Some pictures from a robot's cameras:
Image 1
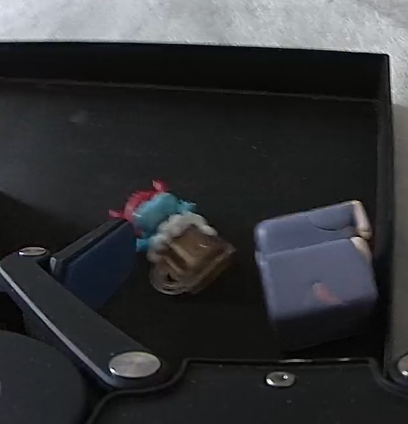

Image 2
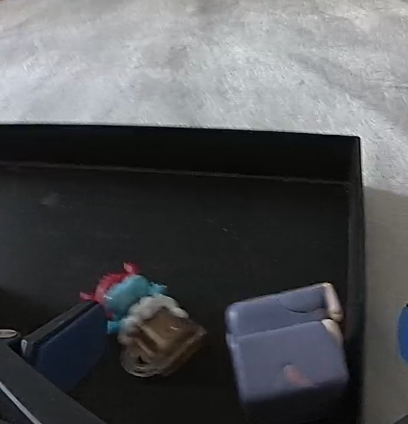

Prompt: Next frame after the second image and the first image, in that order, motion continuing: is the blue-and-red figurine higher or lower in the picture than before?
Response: Higher.

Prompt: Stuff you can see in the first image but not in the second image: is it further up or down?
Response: Down.

